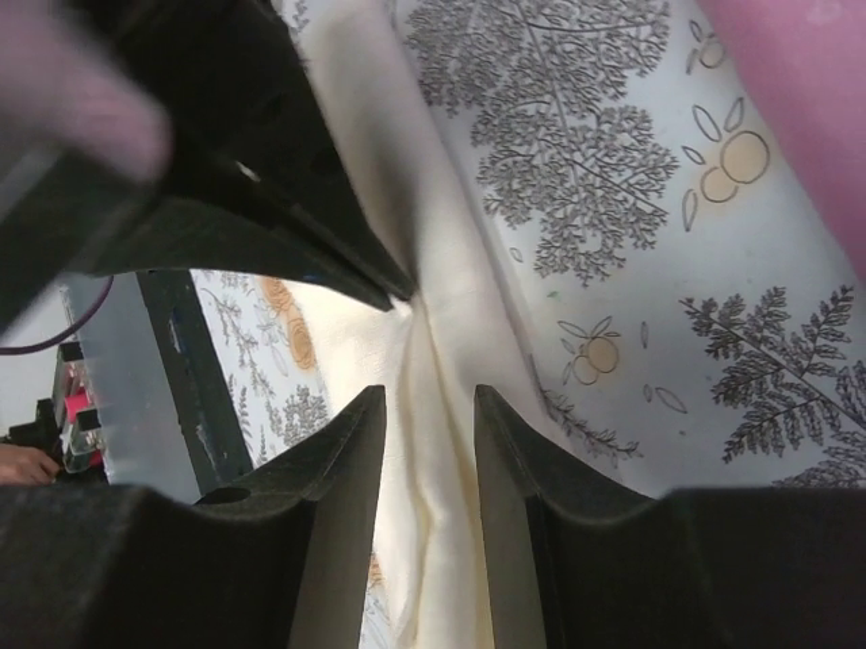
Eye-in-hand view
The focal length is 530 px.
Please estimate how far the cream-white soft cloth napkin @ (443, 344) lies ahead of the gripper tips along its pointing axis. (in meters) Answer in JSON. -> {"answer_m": 0.017}
